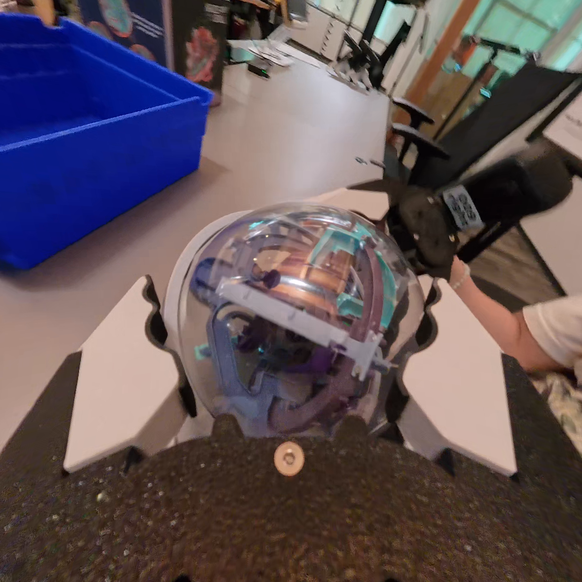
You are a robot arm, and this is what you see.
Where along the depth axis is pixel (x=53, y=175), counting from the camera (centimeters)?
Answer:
~18.5 cm
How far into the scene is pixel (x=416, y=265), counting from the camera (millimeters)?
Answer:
~227 mm
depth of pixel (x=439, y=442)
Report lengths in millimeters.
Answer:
~57 mm
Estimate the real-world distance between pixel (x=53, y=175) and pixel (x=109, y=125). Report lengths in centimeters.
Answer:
~6.1 cm
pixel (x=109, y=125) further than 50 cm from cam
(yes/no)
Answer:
no
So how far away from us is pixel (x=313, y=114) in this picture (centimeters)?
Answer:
~76.7 cm
